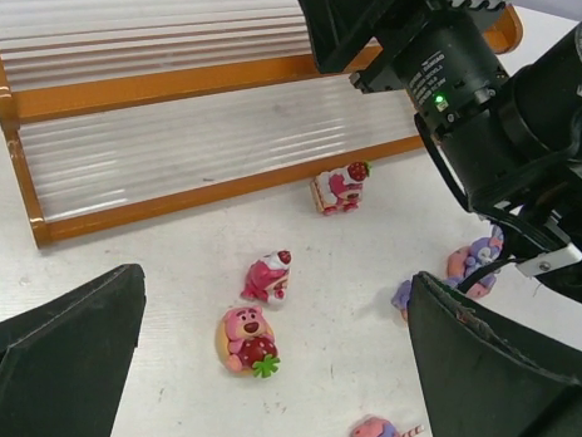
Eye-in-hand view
[request] What's the forward offset of the bear from the fingertips along the tool axis?
[reply] 113 mm
[request] Teleop check — nudging the hand 500 mm forward, would it still be short of the small toy at (340, 187)?
[reply] nope
[request] What's the approach distance from the fingertips to the red toy at (267, 276)?
[reply] 162 mm
